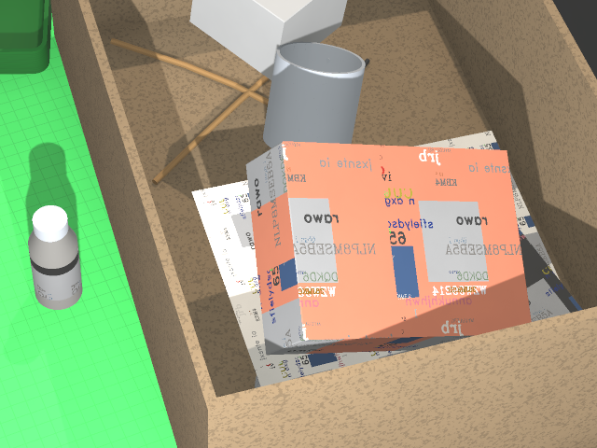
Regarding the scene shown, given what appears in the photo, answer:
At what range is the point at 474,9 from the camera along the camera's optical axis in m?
1.59

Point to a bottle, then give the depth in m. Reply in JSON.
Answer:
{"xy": [54, 259], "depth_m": 1.403}

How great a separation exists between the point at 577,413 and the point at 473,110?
40.1 centimetres

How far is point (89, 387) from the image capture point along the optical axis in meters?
1.41

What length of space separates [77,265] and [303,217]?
286 mm

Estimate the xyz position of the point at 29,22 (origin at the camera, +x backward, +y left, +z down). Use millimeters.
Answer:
(-1674, 278, -208)

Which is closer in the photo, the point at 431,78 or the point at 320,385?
the point at 320,385

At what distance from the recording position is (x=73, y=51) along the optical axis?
152.3cm

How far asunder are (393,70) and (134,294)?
0.39 m

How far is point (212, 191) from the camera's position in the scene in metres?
1.43

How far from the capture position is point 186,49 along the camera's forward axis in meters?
1.66

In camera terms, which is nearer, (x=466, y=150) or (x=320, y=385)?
(x=320, y=385)

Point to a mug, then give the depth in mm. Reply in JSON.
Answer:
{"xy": [313, 94], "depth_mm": 1406}

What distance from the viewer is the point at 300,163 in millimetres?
1246

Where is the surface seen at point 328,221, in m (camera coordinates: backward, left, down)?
(-1.245, -0.023, -0.002)

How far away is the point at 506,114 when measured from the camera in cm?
156.6

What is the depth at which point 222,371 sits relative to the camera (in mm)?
1428

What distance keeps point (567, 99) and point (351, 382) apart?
37.6cm

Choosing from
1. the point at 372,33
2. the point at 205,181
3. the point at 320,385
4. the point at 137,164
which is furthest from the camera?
the point at 372,33
